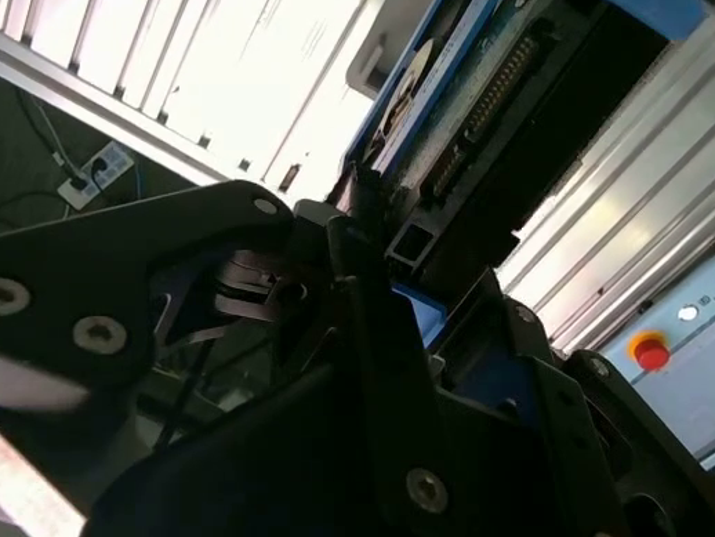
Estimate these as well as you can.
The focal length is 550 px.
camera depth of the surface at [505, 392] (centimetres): 10.5
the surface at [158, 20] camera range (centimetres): 43.7
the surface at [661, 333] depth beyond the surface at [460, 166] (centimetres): 39.3
